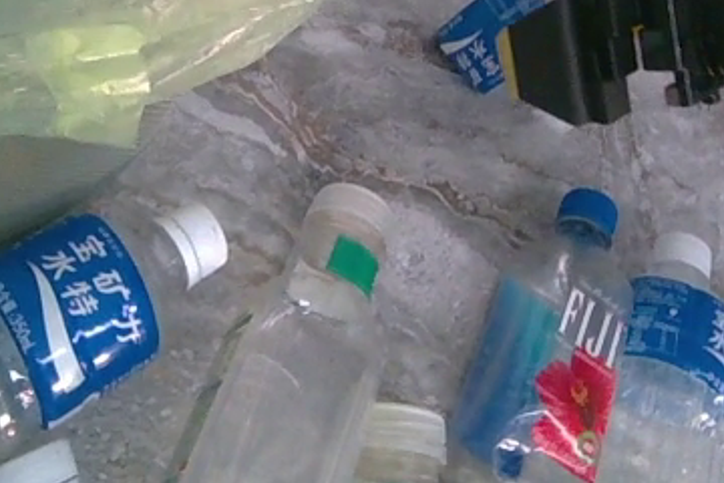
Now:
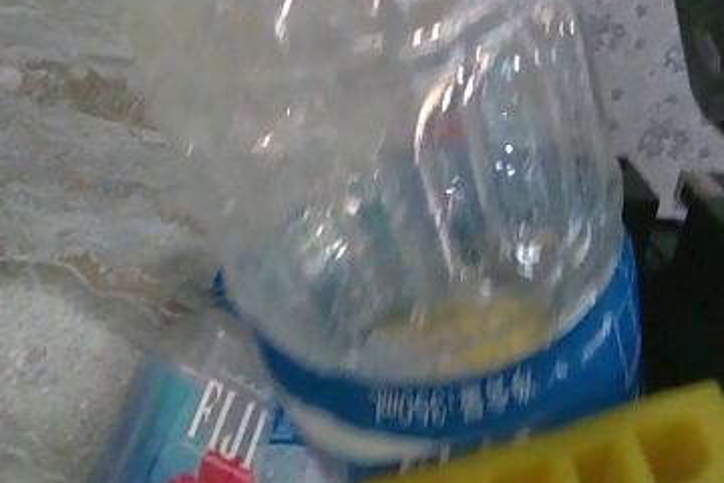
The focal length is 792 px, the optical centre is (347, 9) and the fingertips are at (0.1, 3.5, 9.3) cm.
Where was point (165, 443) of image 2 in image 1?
[540, 336]
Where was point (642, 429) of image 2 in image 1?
out of view
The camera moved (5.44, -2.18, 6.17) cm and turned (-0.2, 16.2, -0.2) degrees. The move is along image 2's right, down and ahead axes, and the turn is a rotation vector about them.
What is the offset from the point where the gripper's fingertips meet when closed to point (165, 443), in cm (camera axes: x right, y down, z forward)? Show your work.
Same point in image 1: (540, 336)
Lens distortion: small
With the camera's turn undone = (540, 336) rotated by (0.2, -16.2, 0.2) degrees = (311, 324)
Shift in x = 311 − 165 = 146 px
Pixels from centre = 311 − 347 = -36 px
Depth = (focal length × move right − pixels from centre × move ahead) / shift = (792 × 5.44 − (-36) × 6.17) / 146 = (4308.48 − (-222.12)) / 146 = 4530.6 / 146 = 31.0 cm
Right of the camera ≈ -7.2 cm
Down from the camera ≈ 17.2 cm
Offset = (right, down, depth) − fingertips = (-7.2, 17.2, 31.0) − (0.1, 3.5, 9.3) = (-7.3, 13.7, 21.7) cm
Would the fingertips close on that exact spot? no
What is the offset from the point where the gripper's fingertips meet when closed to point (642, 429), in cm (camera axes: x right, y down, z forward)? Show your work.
Same point in image 1: out of view, so can't triangulate
Estimated depth ≈ 12.2 cm
Right of the camera = (x − centre x) × depth / focal length = (642 − 347) × 12.2 / 792 = 4.5 cm
Down from the camera = (y − centre y) × depth / focal length = (429 − 9) × 12.2 / 792 = 6.5 cm
Offset = (right, down, depth) − fingertips = (4.5, 6.5, 12.2) − (0.1, 3.5, 9.3) = (4.4, 3.0, 2.9) cm
Would the fingertips close on that exact spot? no
